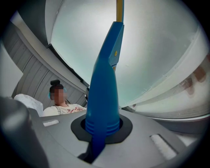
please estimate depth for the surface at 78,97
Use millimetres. About 2715 millimetres
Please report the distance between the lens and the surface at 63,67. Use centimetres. About 125.8 centimetres
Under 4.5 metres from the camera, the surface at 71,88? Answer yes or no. Yes
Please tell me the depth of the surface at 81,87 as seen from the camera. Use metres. About 2.245 metres
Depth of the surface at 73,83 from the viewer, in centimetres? About 178.7 centimetres
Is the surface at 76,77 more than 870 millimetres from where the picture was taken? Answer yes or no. Yes
